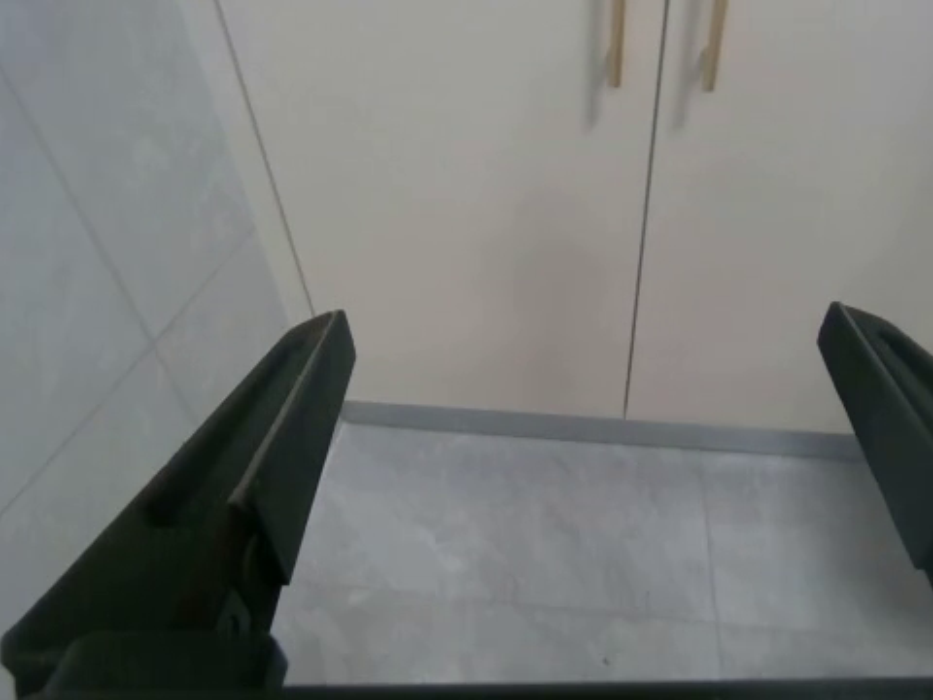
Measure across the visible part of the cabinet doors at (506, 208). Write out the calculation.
Actual span ≈ 40.3 cm
Edge pixels: (284, 208), (642, 208)
Span in the image = 642 - 284 = 358 px
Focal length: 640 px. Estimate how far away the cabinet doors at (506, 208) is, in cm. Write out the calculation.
Depth = focal length × actual span / span in the image = 640 × 40.3 / 358 = 72.0 cm
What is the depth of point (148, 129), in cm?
54.2
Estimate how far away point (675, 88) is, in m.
0.600
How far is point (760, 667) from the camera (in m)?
0.769
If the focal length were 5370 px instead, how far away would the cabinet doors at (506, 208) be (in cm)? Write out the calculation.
Depth = focal length × actual span / span in the image = 5370 × 40.3 / 358 = 604.5 cm
